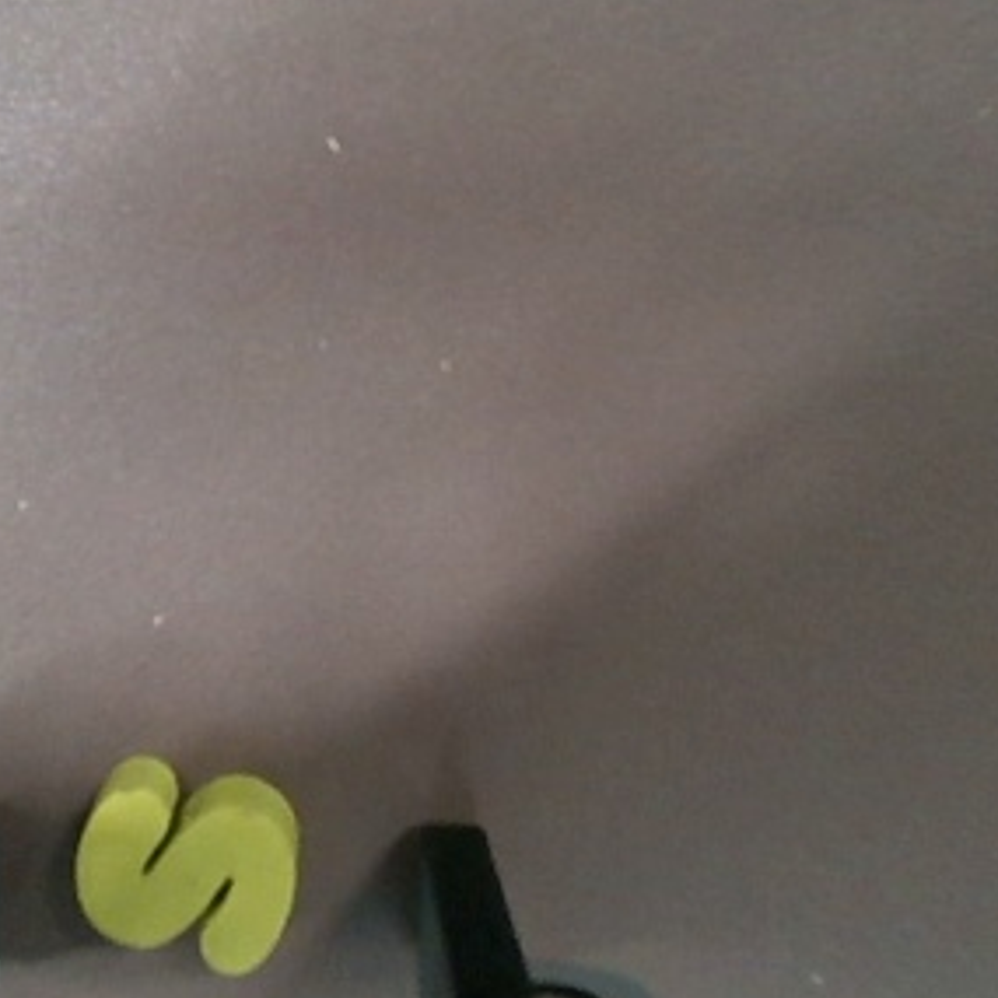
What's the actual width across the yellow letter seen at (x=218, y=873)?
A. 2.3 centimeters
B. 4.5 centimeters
A. 2.3 centimeters

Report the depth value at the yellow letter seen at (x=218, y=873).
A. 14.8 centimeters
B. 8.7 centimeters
A. 14.8 centimeters

